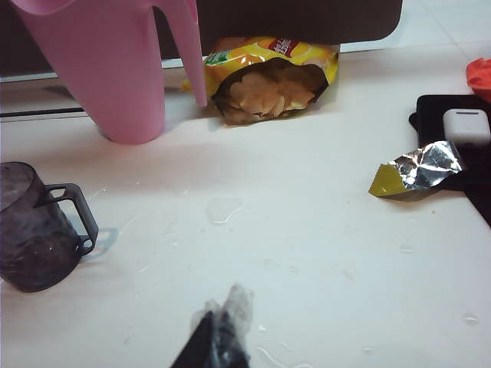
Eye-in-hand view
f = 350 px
### Width across the foil wrapper at (408, 179), please. A rough figure will do.
Around 5 centimeters across.

